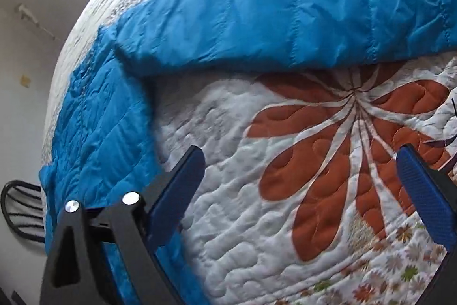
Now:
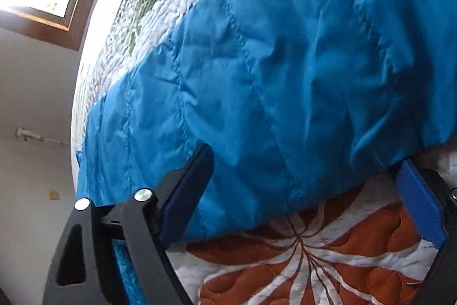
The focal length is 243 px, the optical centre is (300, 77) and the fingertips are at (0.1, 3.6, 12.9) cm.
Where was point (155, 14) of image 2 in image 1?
out of view
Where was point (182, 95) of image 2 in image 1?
out of view
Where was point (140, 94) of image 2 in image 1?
out of view
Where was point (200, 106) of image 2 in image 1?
out of view
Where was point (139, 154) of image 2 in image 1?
[244, 4]
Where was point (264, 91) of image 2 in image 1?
out of view
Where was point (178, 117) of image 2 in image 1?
out of view
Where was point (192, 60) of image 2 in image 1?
out of view
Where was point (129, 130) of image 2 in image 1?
out of view
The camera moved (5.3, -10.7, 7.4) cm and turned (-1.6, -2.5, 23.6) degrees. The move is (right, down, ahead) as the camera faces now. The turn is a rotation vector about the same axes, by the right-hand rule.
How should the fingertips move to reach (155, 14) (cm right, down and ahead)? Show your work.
In image 1: out of view, so can't triangulate
Estimated depth ≈ 25.2 cm
Right of the camera ≈ -17.8 cm
Down from the camera ≈ -7.8 cm
From the fingertips = (right, down, depth) - fingertips = (-17.8, -7.8, 25.2) - (0.1, 3.6, 12.9) = (-17.9, -11.4, 12.3) cm
Between the fingers? no
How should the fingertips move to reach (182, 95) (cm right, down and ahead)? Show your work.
In image 1: out of view, so can't triangulate
Estimated depth ≈ 14.9 cm
Right of the camera ≈ -7.9 cm
Down from the camera ≈ 1.2 cm
From the fingertips = (right, down, depth) - fingertips = (-7.9, 1.2, 14.9) - (0.1, 3.6, 12.9) = (-8.0, -2.4, 2.0) cm
Between the fingers? no
